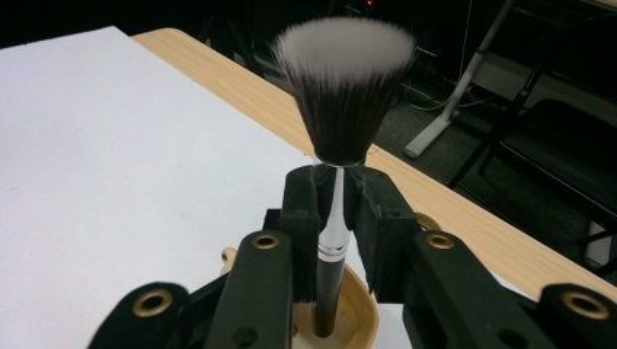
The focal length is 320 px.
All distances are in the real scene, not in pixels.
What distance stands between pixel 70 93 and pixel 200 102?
0.492 ft

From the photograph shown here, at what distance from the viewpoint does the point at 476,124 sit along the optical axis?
1.621 meters

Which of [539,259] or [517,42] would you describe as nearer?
[539,259]

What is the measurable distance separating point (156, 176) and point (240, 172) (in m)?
0.082

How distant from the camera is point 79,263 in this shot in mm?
241

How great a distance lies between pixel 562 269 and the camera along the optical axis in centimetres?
32.1

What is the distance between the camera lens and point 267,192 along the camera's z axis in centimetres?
31.5

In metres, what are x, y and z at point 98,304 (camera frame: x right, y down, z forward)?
(-0.149, 0.093, 0.223)

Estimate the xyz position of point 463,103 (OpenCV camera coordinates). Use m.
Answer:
(0.796, -0.363, 1.603)

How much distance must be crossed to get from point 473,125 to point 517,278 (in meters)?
1.497

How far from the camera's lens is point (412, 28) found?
65.72 inches

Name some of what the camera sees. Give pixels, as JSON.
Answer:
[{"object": "brush", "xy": [338, 115]}]

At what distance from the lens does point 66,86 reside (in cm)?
38.4

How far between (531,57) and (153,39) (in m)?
1.333

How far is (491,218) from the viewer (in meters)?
0.357

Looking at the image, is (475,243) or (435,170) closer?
(475,243)

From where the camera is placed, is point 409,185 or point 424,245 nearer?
point 424,245

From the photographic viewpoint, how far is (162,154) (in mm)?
330
